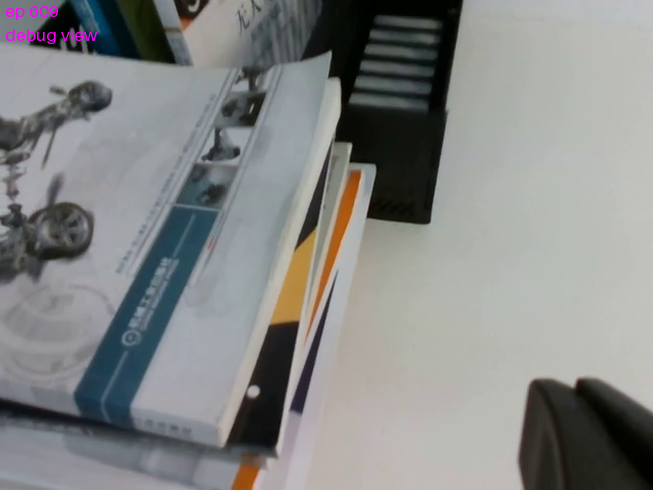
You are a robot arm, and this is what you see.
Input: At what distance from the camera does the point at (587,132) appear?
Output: Approx. 45.8 cm
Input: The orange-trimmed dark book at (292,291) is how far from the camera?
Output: Approx. 25.7 cm
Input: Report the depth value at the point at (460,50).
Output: Approx. 52.9 cm
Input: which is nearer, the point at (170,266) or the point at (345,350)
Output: The point at (170,266)
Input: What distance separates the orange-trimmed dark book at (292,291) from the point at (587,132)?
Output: Approx. 30.6 cm
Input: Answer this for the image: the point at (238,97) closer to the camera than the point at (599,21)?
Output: Yes
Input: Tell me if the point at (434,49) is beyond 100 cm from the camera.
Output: No
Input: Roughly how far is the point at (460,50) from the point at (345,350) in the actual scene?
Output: Approx. 30.9 cm
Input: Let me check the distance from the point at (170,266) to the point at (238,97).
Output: Approx. 10.2 cm
